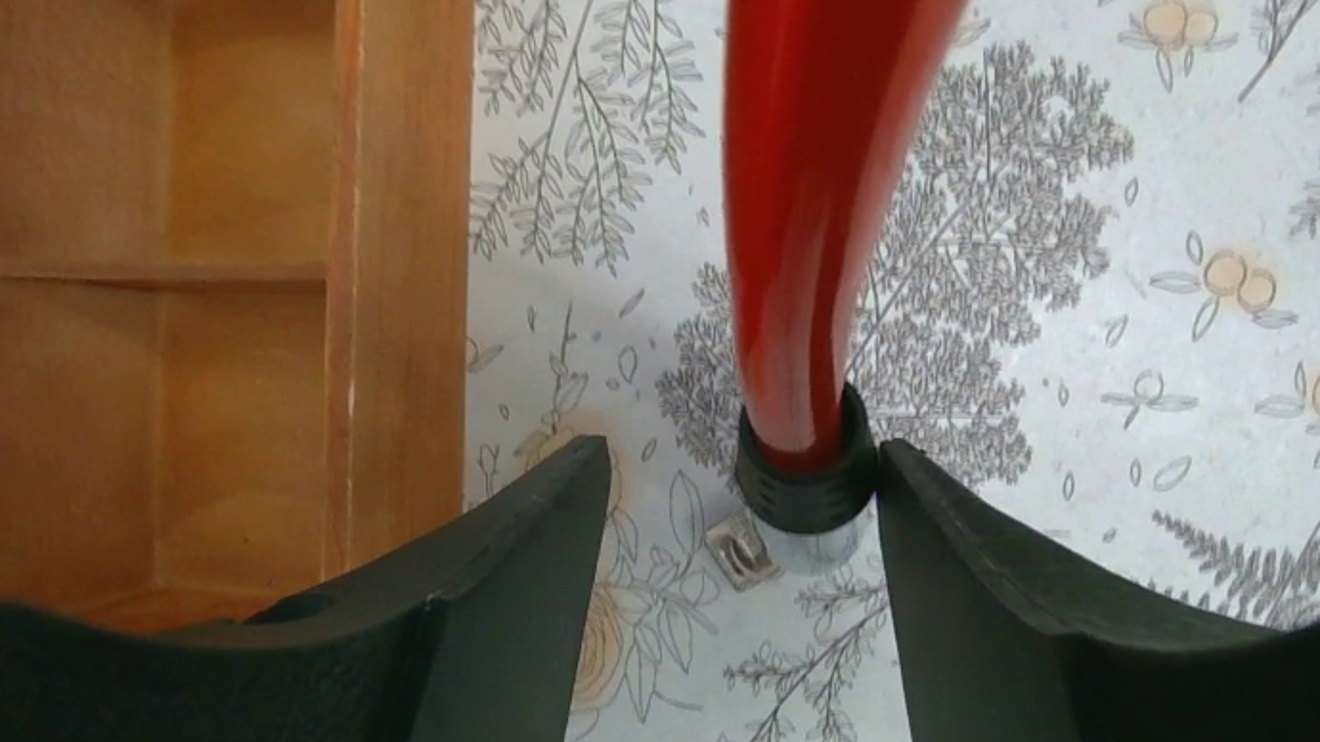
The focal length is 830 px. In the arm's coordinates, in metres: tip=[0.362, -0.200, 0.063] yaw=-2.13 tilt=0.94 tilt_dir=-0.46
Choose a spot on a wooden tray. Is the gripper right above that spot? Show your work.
Wooden tray: at (205, 31)
Spot straight below the gripper: (773, 437)
Gap right in the picture ≈ -0.152 m
Gap up in the picture ≈ 0.107 m
Picture right, in the arm's axes = (cos(yaw), sin(yaw)) = (cos(-2.13), sin(-2.13)) = (-0.531, -0.848)
Picture up, in the arm's axes = (-sin(yaw), cos(yaw)) = (0.848, -0.531)
Move = gap right × picture right + gap up × picture up = -0.152 × (-0.531, -0.848) + 0.107 × (0.848, -0.531) = (0.171, 0.072) m
Target = tip + move = (0.362, -0.200) + (0.171, 0.072) = (0.533, -0.128) m
Distance to move = √(0.171² + 0.072²) = 0.186 m
Lined up (within 0.02 m)? 0.186 ≥ 0.02, so no
